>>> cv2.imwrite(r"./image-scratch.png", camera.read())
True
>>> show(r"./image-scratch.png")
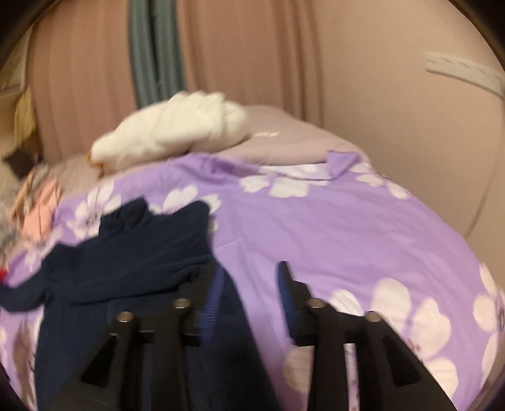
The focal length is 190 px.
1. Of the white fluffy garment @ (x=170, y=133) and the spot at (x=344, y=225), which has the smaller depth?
spot at (x=344, y=225)
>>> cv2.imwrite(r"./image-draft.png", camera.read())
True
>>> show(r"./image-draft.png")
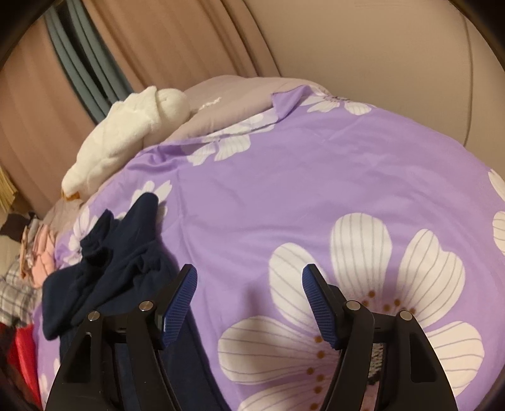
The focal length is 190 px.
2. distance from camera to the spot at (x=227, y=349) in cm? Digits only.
13.8
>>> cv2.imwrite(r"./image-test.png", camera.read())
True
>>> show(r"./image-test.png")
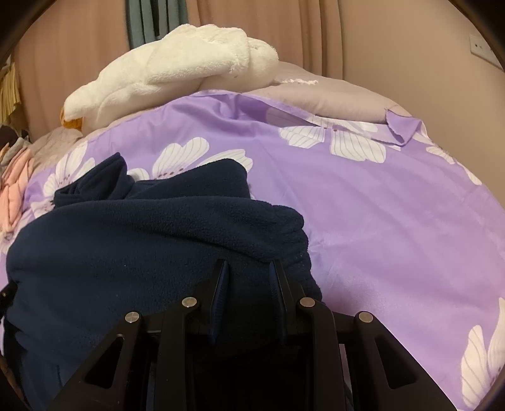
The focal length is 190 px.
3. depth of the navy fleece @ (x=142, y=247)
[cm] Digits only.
12.4
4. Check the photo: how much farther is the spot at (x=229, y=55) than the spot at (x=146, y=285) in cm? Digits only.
16.1
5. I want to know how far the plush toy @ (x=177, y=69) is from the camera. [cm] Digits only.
26.9
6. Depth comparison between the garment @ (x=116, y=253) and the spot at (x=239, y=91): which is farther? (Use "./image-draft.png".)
spot at (x=239, y=91)
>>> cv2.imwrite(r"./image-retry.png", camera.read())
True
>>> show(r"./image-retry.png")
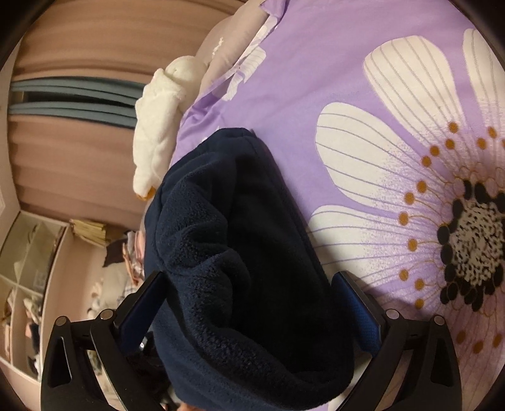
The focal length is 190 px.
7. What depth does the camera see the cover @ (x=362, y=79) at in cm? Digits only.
8.7
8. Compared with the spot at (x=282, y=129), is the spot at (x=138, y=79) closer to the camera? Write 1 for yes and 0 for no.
0
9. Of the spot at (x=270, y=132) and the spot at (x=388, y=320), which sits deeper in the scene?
spot at (x=270, y=132)
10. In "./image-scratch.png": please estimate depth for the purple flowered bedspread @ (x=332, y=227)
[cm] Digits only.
31.9
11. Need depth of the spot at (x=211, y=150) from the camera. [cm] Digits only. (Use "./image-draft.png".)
40.4
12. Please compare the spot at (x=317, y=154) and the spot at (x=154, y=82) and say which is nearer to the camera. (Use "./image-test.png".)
spot at (x=317, y=154)
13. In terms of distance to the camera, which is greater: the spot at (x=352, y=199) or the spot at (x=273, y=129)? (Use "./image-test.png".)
spot at (x=273, y=129)
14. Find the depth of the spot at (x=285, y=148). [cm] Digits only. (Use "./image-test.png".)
24.7
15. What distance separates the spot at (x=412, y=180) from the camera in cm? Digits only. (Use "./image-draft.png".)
16.6
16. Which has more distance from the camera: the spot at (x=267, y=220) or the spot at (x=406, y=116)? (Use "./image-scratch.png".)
spot at (x=406, y=116)
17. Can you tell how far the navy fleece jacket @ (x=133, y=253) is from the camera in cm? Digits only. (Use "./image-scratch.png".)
31.5
